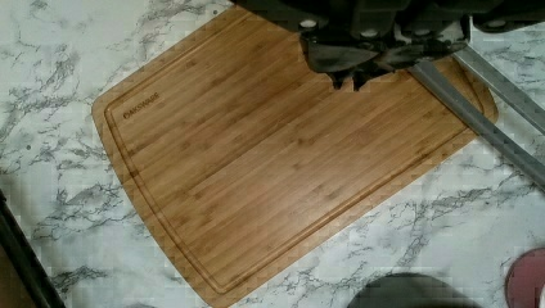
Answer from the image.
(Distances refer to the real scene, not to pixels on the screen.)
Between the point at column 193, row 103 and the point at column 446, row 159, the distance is 309 millimeters.
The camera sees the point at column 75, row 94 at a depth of 511 millimeters.
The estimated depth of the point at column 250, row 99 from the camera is 478 millimeters.
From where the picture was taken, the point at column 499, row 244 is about 451 millimeters away.
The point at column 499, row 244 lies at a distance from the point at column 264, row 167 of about 281 millimeters.
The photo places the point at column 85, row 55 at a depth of 518 millimeters.
